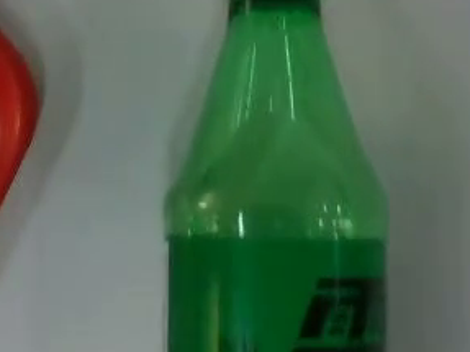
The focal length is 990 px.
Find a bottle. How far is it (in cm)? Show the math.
Position in the image: (275, 208)
Edges: (169, 236), (385, 236)
Span in the image = 385 - 169 = 216 px
Physical span ≈ 5.5 cm
Distance = focal length * physical span / span in the image = 990 * 5.5 / 216 = 25.2 cm
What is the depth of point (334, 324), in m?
0.237
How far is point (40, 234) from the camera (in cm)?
30.0
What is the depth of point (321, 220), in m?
0.242
